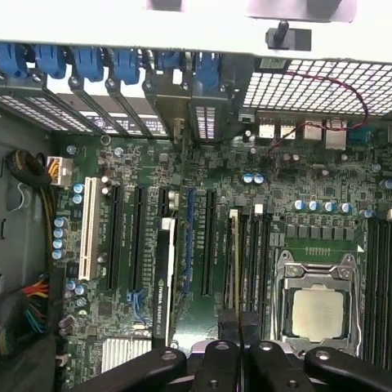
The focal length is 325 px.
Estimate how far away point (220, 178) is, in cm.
28.5
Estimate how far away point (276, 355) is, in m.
0.110
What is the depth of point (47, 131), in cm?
27.0
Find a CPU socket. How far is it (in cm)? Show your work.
Position in the image: (315, 314)
Edges: (275, 300), (359, 304)
Span in the image = √((359 − 275)² + (304 − 300)²) = 84 px
Actual span ≈ 7.4 cm
Depth = focal length × actual span ÷ span in the image = 325 × 7.4 ÷ 84 = 28.6 cm
